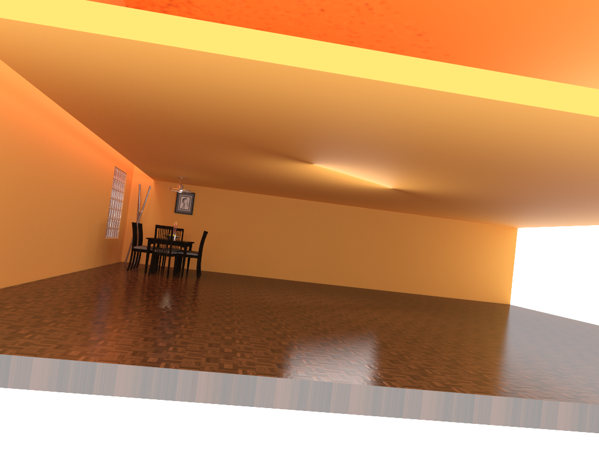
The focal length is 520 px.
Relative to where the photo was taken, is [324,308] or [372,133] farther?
[324,308]

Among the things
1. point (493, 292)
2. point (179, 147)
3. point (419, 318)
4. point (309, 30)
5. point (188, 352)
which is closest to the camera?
point (188, 352)

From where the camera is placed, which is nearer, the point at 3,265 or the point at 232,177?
the point at 3,265

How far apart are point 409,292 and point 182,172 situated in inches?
220

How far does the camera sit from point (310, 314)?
5655 millimetres

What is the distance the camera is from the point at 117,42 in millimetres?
2835

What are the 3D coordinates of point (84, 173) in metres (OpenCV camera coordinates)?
(-2.95, -0.70, 7.12)

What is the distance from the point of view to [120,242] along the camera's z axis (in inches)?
396

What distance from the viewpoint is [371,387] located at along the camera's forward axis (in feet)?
9.51

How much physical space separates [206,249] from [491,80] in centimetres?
830

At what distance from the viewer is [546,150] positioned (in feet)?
13.5

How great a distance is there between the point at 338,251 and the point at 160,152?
5327 millimetres

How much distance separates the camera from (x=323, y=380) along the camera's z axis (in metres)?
2.88

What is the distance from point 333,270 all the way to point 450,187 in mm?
4712

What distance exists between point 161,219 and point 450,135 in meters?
7.67

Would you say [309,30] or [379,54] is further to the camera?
[309,30]

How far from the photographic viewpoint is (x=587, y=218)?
8271mm

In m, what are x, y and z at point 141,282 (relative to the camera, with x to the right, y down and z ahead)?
(-2.10, 0.77, 6.90)

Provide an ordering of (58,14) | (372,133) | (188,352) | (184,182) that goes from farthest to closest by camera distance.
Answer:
(184,182), (372,133), (188,352), (58,14)

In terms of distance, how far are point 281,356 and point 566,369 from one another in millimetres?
2388

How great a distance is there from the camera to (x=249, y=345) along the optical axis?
3614 mm

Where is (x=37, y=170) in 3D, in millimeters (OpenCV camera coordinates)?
(-2735, -564, 5408)

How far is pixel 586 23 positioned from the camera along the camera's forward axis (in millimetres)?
7036
